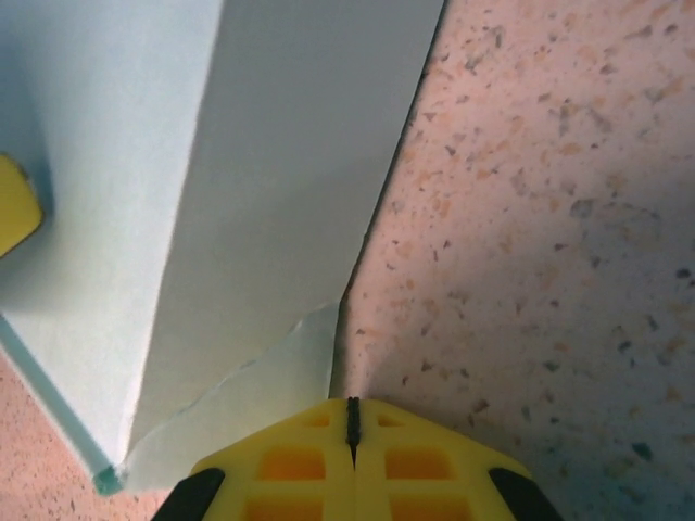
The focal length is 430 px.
In this picture, how far from the camera is pixel 379,87? -> That's 0.077 m.
Estimate the distance between the camera and pixel 72,238. -> Around 0.083 m.
Is pixel 121,343 out past 0.1 m from the camera? -> No
